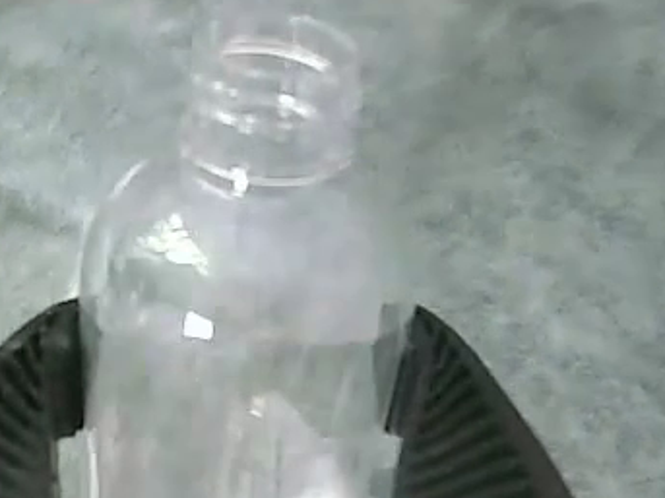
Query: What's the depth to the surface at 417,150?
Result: Approx. 8.5 inches.
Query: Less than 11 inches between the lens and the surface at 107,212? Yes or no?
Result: Yes.
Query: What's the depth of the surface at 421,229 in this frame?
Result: Approx. 8.6 inches.
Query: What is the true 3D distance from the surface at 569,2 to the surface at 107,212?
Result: Approx. 4.8 inches.
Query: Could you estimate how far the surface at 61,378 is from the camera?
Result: Approx. 4.7 inches.
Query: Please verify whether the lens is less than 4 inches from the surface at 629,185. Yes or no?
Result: No.
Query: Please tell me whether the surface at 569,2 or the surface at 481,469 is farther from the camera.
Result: The surface at 569,2.
